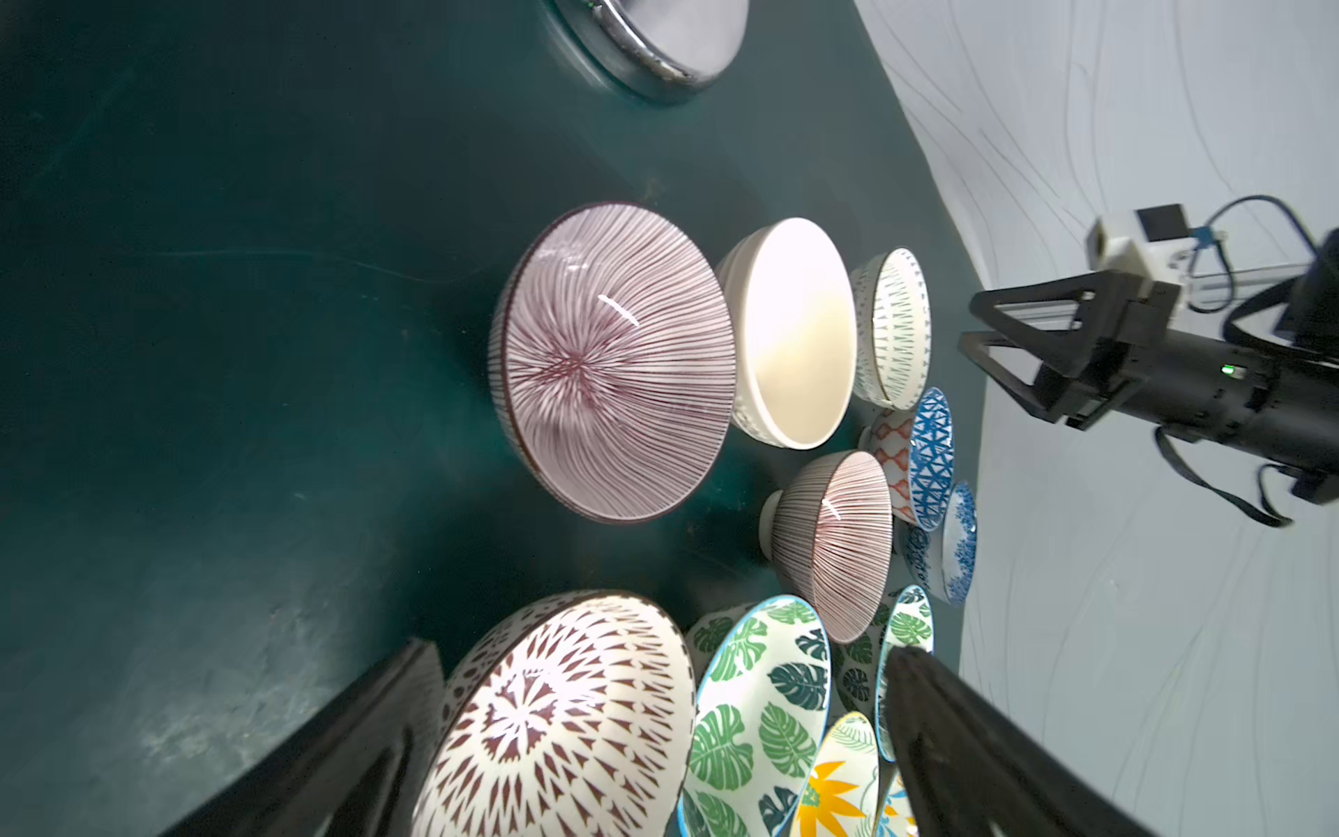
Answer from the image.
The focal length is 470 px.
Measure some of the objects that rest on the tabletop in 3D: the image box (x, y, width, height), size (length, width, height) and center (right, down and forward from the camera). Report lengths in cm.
- brown starburst patterned bowl: [489, 203, 247, 319]; [10.7, 10.6, 5.2]; [-2.7, -2.2, 19.7] cm

